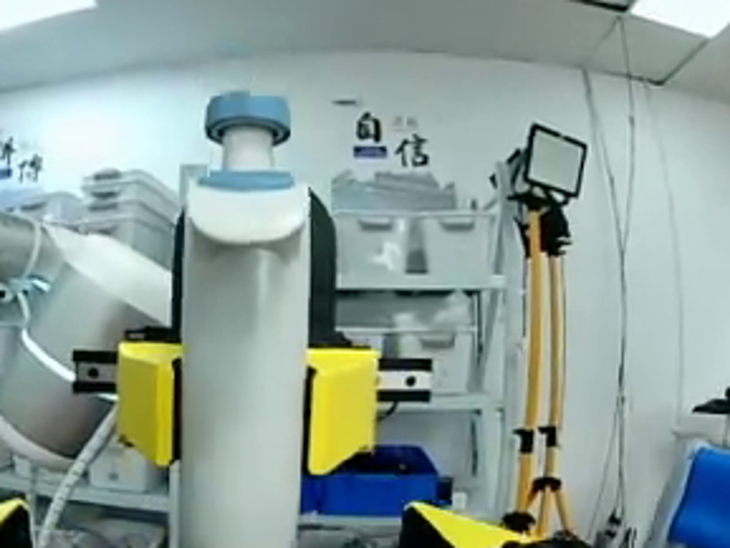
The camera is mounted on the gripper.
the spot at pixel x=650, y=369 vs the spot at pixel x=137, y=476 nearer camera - The spot at pixel x=137, y=476.
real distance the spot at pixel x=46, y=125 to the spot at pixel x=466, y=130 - 2.22 metres.
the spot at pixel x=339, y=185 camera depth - 2.48 metres.
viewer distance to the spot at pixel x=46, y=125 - 2.46 metres.
